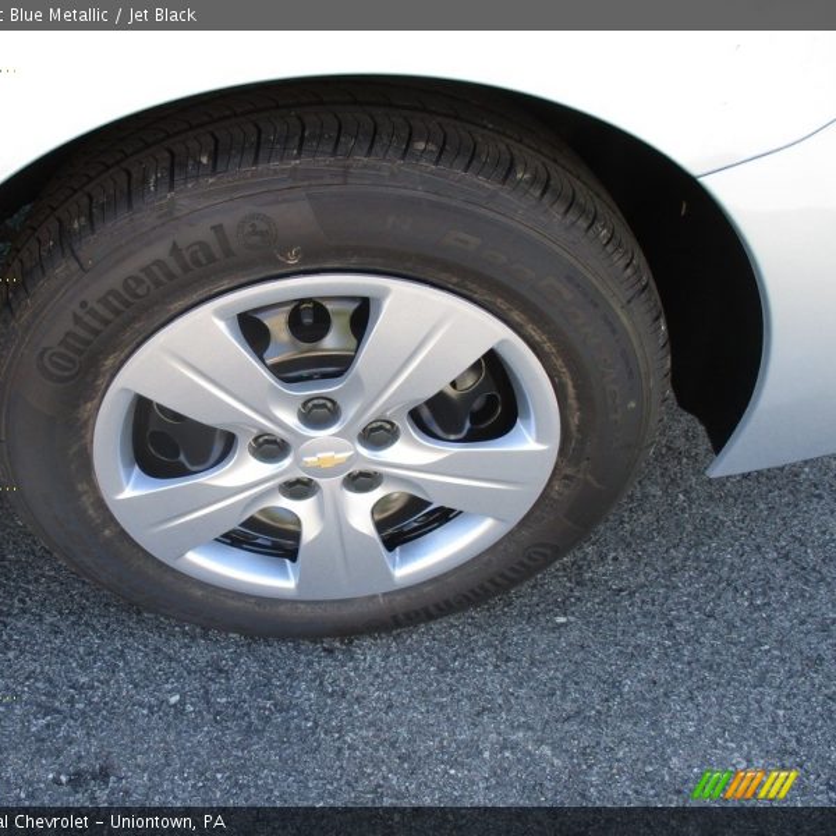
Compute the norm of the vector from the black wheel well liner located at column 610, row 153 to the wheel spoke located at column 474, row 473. It comes to 1.0 feet.
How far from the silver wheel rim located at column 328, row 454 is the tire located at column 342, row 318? Close to 0.4 feet.
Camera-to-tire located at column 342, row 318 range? It's about 4.8 feet away.
